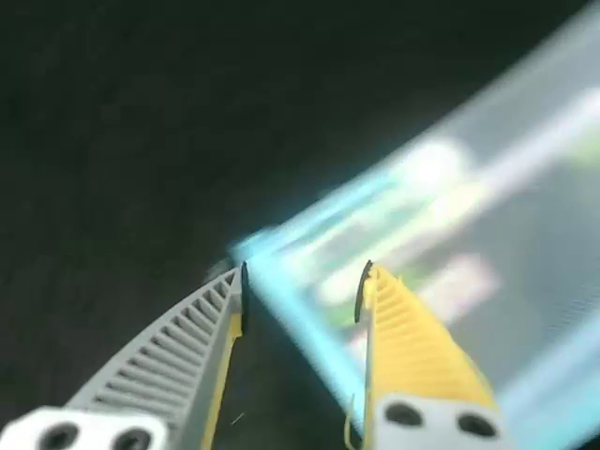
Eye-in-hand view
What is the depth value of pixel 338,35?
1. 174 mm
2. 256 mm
1
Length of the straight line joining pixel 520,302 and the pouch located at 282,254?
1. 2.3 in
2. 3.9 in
2
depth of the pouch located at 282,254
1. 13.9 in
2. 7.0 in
2
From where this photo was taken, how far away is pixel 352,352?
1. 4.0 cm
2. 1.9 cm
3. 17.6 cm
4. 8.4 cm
3
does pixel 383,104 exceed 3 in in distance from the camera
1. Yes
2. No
1
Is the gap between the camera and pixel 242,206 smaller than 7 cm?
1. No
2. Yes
1
